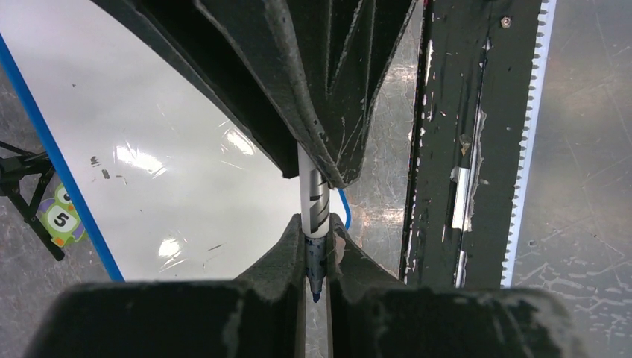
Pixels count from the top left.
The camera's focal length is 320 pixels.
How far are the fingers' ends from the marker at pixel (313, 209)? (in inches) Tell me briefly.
My estimate: 1.7 inches.
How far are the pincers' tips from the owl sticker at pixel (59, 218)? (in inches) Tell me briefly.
About 13.3 inches straight-line.
